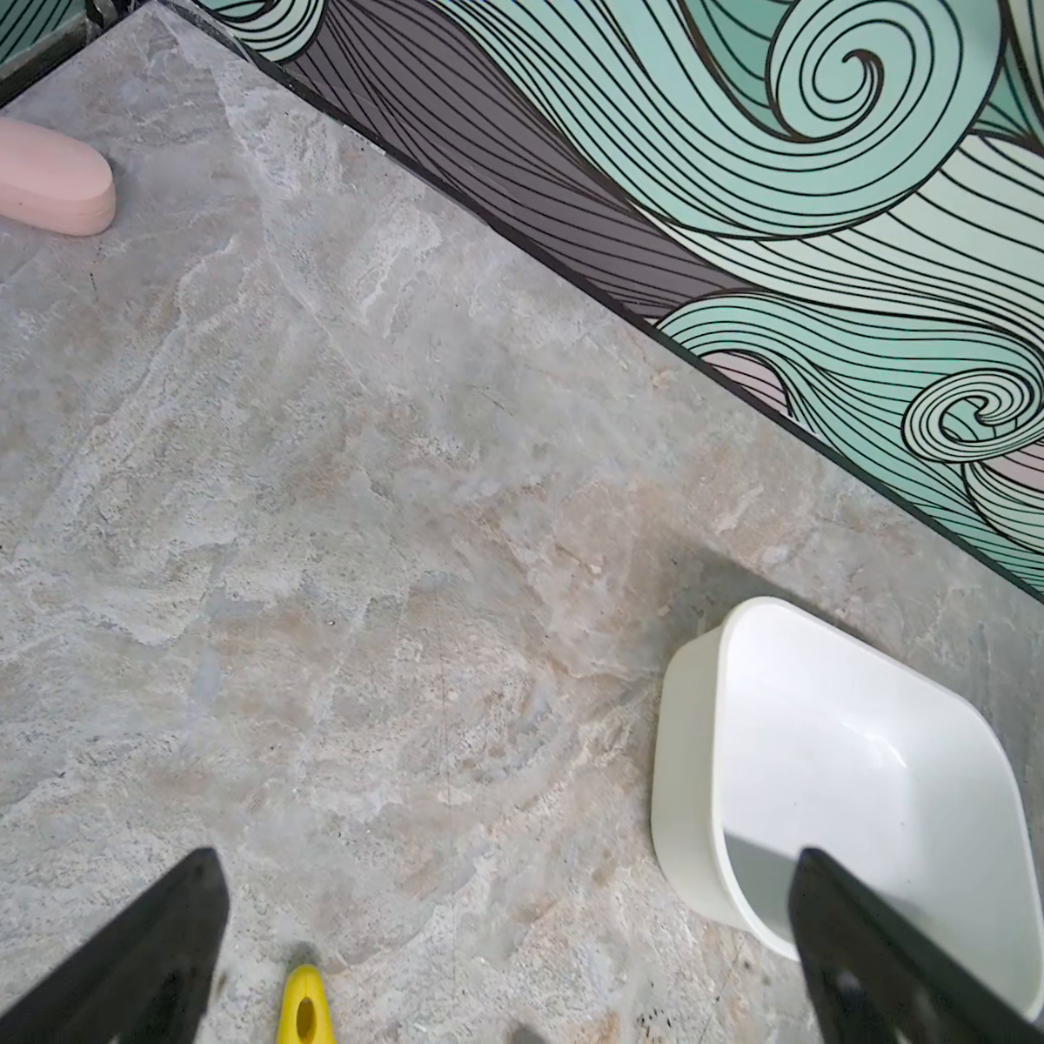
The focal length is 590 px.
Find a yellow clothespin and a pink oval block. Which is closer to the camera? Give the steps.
Yellow clothespin: pixel (304, 994), depth: about 22.1 cm
Pink oval block: pixel (36, 176), depth: about 27.4 cm
Compare the depths: 22.1 < 27.4
Closer: yellow clothespin
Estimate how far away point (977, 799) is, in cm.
38.2
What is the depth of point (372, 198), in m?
0.397
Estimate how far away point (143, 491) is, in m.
0.269
